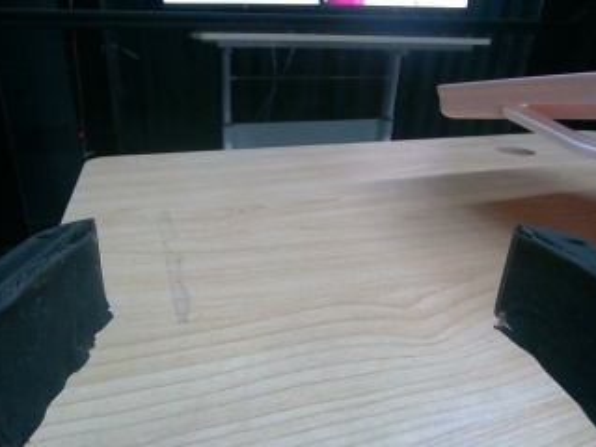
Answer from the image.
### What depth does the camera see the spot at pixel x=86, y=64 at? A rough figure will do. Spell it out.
Ninety-four centimetres

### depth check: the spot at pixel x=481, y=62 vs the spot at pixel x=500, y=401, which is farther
The spot at pixel x=481, y=62

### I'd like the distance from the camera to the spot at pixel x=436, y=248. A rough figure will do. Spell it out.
Twenty-nine centimetres

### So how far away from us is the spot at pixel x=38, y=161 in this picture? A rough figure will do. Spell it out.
Ninety-four centimetres

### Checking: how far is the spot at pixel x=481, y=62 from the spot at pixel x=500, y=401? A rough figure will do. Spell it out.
One hundred sixty centimetres

